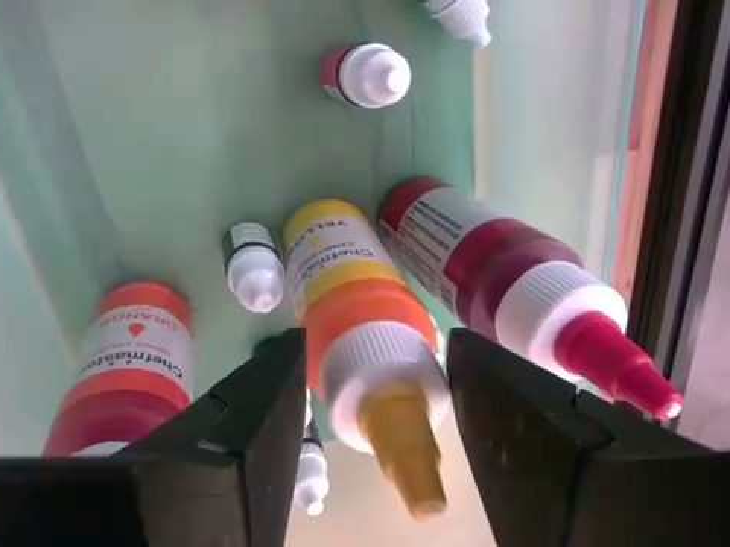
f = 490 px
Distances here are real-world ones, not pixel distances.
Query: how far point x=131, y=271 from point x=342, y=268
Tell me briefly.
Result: Looks like 9.2 centimetres.
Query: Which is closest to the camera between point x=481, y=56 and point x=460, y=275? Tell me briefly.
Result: I'd say point x=460, y=275.
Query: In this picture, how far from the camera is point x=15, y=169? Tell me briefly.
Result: That's 15.0 centimetres.
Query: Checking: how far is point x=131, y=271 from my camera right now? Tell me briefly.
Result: Estimated at 17.3 centimetres.
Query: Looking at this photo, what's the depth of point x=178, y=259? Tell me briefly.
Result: 17.7 centimetres from the camera.
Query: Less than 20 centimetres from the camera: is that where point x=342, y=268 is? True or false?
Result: true
